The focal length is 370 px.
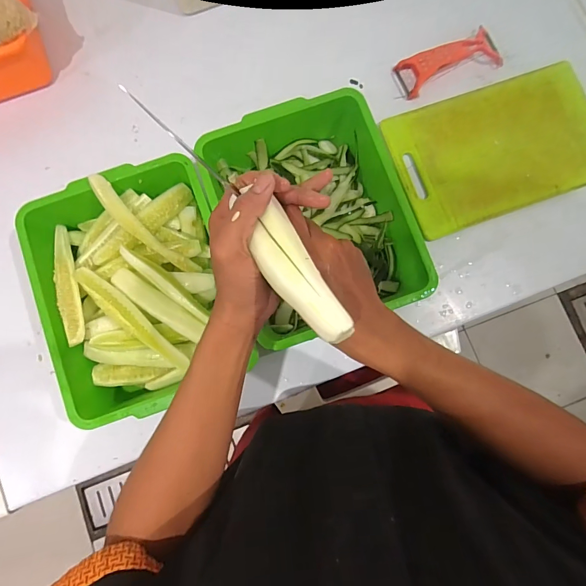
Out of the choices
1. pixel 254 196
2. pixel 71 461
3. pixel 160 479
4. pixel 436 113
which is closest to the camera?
pixel 254 196

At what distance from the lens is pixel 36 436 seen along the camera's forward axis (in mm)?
540

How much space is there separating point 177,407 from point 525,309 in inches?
63.07

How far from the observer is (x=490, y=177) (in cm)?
57.7

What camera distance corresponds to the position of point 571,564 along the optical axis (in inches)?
7.77

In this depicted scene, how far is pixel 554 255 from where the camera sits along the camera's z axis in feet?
1.870

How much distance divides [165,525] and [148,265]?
0.958ft

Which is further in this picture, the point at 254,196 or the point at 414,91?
the point at 414,91

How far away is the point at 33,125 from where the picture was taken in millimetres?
591

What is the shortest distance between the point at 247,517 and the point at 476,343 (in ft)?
4.918

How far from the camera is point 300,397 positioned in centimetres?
55.1

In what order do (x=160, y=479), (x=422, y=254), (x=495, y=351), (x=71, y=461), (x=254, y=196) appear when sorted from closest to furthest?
(x=254, y=196) → (x=160, y=479) → (x=422, y=254) → (x=71, y=461) → (x=495, y=351)

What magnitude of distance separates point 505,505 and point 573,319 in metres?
1.635

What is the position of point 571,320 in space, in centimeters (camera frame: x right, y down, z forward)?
(115.2, 11.4, 152.8)

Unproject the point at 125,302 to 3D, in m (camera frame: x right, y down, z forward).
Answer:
(-0.212, 0.012, 0.465)

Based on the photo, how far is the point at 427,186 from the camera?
0.570 meters

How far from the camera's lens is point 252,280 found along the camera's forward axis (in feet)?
0.951

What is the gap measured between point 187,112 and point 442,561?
0.637 meters

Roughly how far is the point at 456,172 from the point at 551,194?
15.3cm

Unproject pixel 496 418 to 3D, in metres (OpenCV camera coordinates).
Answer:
(0.167, 0.103, 0.301)

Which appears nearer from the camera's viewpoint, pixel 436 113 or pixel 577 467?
pixel 577 467

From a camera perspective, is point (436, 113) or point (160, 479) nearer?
point (160, 479)

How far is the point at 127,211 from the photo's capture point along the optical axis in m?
0.476
